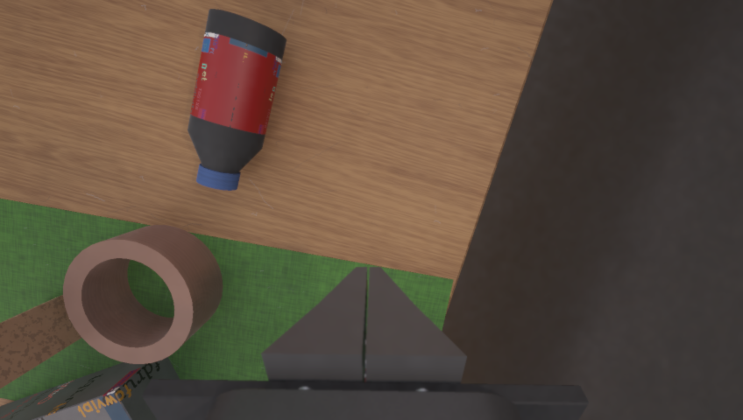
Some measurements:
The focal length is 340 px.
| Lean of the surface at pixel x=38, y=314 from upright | 0 deg |
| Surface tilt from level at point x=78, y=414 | 0 deg |
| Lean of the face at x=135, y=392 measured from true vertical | 0 deg |
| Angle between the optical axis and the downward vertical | 12 deg |
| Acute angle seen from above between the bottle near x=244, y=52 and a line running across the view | 73 deg |
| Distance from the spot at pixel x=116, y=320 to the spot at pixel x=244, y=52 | 250 mm |
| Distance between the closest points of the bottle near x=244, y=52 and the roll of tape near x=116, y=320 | 59 mm |
